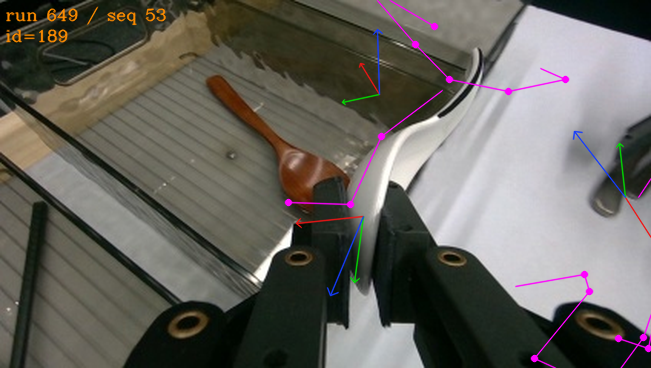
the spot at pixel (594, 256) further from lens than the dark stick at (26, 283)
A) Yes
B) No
A
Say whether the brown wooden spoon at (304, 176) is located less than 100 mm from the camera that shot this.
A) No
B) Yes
A
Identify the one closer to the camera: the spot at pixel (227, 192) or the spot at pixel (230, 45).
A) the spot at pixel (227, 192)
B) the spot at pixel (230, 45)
A
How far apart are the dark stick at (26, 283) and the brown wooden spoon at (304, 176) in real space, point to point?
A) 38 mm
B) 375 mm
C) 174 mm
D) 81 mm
C
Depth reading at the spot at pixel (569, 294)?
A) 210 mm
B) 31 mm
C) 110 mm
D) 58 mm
A
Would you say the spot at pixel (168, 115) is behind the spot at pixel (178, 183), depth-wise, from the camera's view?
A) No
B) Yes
B
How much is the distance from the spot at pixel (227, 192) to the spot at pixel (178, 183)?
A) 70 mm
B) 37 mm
B
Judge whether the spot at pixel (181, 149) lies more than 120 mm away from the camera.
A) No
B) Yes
B
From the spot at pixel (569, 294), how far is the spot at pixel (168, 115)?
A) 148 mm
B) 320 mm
B
